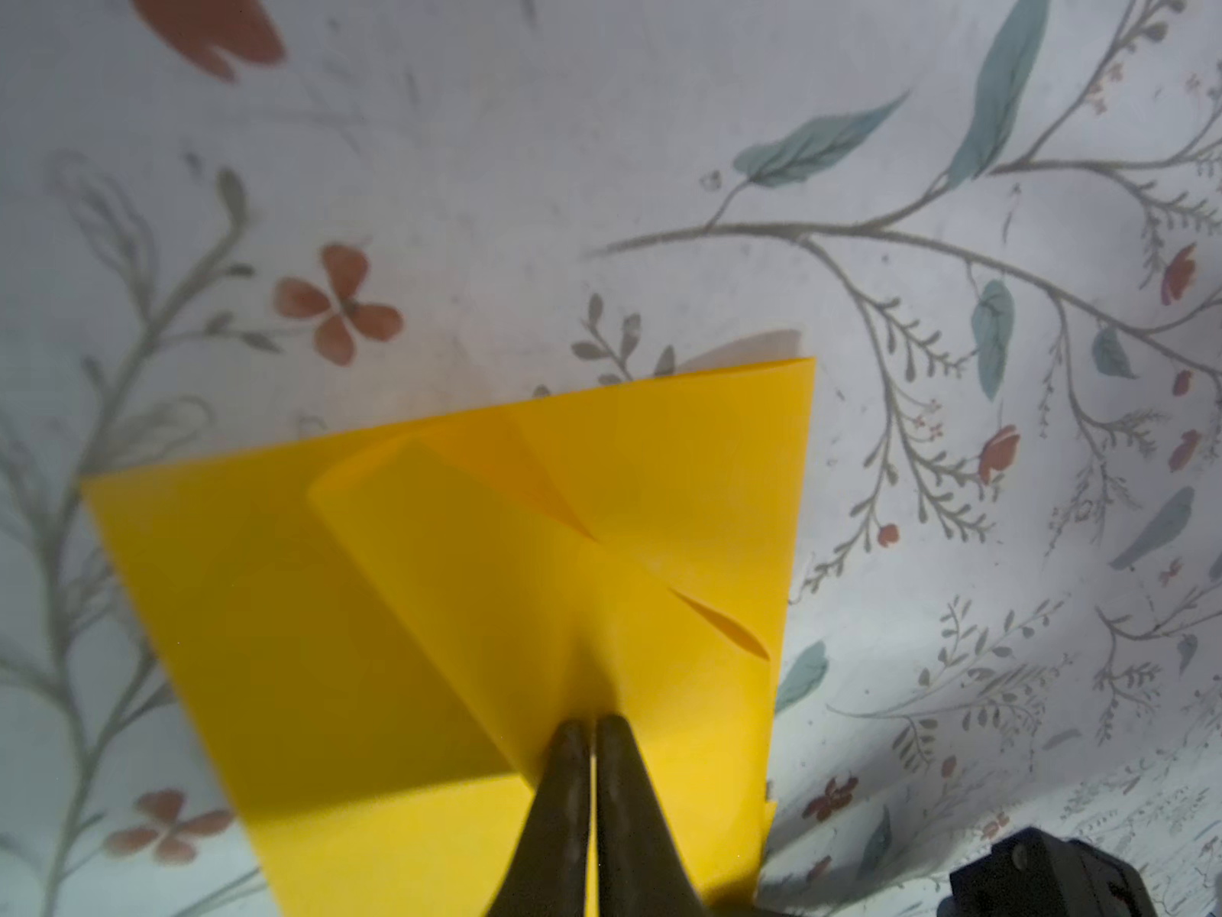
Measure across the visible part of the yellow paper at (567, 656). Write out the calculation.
True size ≈ 9.8 cm
Endpoints: (189, 709), (782, 627)
Apparent size = √((782 - 189)² + (709 - 627)²) = 599 px
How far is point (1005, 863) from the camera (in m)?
0.143
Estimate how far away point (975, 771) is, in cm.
16.5
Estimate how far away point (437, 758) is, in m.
0.086
